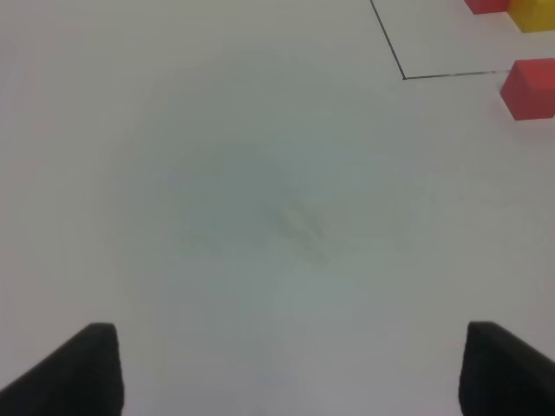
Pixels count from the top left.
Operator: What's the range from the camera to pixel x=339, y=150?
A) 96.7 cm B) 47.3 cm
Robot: B)
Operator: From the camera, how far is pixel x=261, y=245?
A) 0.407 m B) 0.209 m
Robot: A)
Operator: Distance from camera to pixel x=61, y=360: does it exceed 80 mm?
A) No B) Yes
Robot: B)
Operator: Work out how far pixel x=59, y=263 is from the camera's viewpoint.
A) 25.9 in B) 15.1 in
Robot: B)
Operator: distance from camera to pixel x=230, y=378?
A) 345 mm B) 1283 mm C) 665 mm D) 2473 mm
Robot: A)
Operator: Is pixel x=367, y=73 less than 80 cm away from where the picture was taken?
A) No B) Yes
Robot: B)
